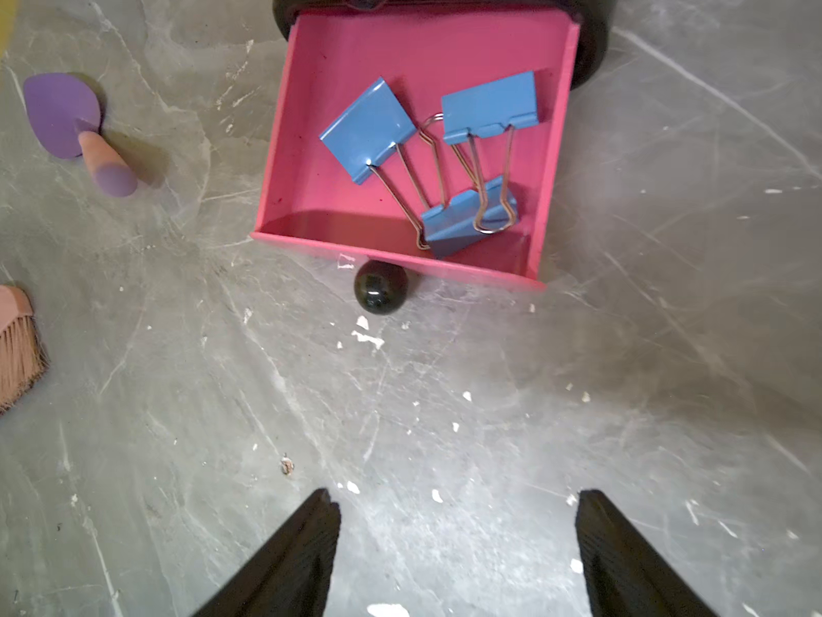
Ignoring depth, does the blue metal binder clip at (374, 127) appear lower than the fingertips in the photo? No
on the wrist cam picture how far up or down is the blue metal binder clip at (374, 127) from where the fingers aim Up: 0.087 m
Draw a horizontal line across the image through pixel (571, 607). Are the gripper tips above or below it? Above
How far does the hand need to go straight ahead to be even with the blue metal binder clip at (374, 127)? 0.173 m
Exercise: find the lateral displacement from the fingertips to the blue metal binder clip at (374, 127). Left: 0.049 m
